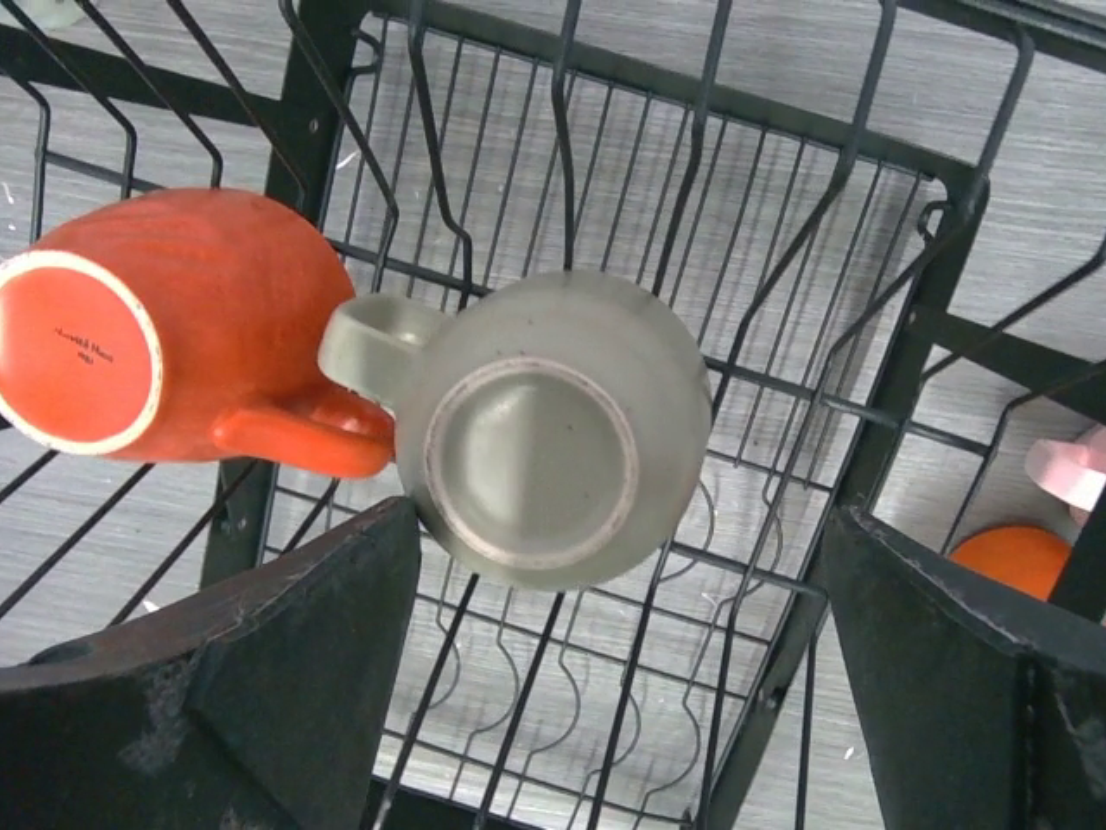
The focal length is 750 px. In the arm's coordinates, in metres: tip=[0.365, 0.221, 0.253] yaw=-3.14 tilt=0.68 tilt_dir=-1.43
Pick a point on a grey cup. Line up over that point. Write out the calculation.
Grey cup: pixel (550, 422)
Where the gripper would land: (618, 514)
Offset right in the image ≈ -0.011 m
Offset up in the image ≈ 0.021 m
Image right, in the arm's axes = (cos(yaw), sin(yaw)) = (cos(-3.14), sin(-3.14)) = (-1.000, -0.002)
Image up, in the arm's axes = (-sin(yaw), cos(yaw)) = (0.002, -1.000)
Move = offset right × image right + offset up × image up = -0.011 × (-1.000, -0.002) + 0.021 × (0.002, -1.000) = (0.011, -0.021) m
Goal = tip + move = (0.365, 0.221) + (0.011, -0.021) = (0.376, 0.200) m
Length of the move = √(0.011² + (-0.021)²) = 0.024 m
Lined up already (within 0.02 m)? 0.024 ≥ 0.02, so no
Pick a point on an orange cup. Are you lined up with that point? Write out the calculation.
Orange cup: pixel (135, 344)
Where the gripper would land: (618, 514)
Offset right in the image ≈ -0.088 m
Offset up in the image ≈ 0.034 m
Image right, in the arm's axes = (cos(yaw), sin(yaw)) = (cos(-3.14), sin(-3.14)) = (-1.000, -0.002)
Image up, in the arm's axes = (-sin(yaw), cos(yaw)) = (0.002, -1.000)
Move = offset right × image right + offset up × image up = -0.088 × (-1.000, -0.002) + 0.034 × (0.002, -1.000) = (0.088, -0.034) m
Goal = tip + move = (0.365, 0.221) + (0.088, -0.034) = (0.453, 0.187) m
Length of the move = √(0.088² + (-0.034)²) = 0.094 m
Lined up (within 0.02 m)? 0.094 ≥ 0.02, so no
